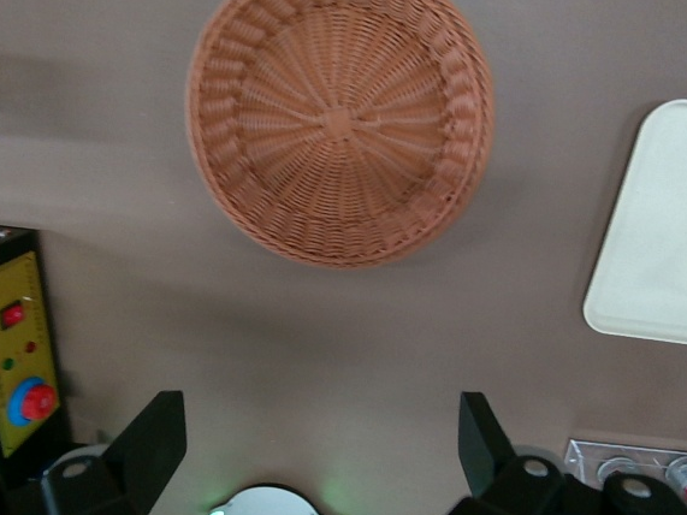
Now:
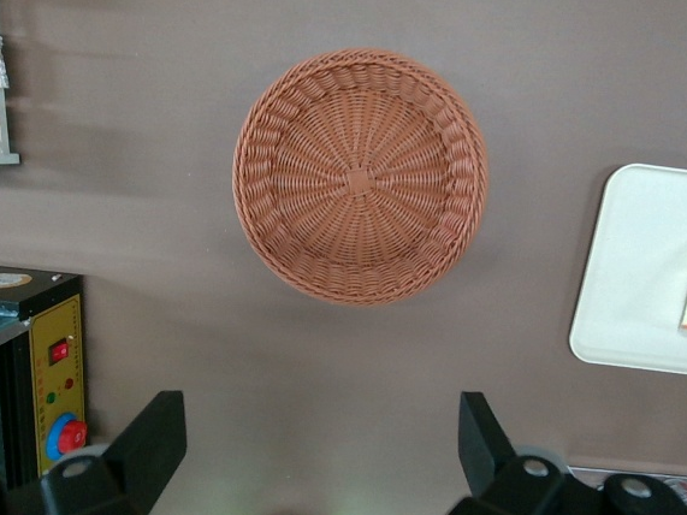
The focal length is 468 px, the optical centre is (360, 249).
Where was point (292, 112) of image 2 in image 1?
[256, 36]
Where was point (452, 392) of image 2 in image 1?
[450, 363]
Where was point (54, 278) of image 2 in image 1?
[1, 234]
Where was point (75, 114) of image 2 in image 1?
[2, 41]
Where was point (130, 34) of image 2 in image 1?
out of view
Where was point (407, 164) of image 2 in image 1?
[397, 100]
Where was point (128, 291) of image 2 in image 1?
[87, 248]
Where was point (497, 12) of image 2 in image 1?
out of view
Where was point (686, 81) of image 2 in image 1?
out of view
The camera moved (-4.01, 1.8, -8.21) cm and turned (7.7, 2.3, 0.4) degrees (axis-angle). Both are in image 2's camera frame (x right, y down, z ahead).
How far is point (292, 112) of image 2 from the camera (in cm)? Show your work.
In image 1: (256, 36)
Lens distortion: small
With the camera's turn undone = (256, 36) rotated by (-7.7, -2.3, -0.4) degrees = (241, 107)
Parallax in x = 241 - 292 = -51 px
Pixels from centre = 241 - 360 = -119 px
Depth = (focal length * move right - pixels from centre * move ahead) / parallax = (468 * (-4.01) - (-119) * (-8.21)) / (-51) = (-1876.68 - 976.99) / (-51) = -2853.67 / (-51) = 56.0 cm
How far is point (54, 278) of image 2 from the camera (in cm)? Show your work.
In image 1: (1, 234)
Lens distortion: small
With the camera's turn undone = (1, 234) rotated by (-7.7, -2.3, -0.4) degrees = (-32, 300)
Parallax in x = -32 - 54 = -86 px
Pixels from centre = -32 - 360 = -392 px
Depth = (focal length * move right - pixels from centre * move ahead) / parallax = (468 * (-4.01) - (-392) * (-8.21)) / (-86) = (-1876.68 - 3218.32) / (-86) = -5095 / (-86) = 59.2 cm
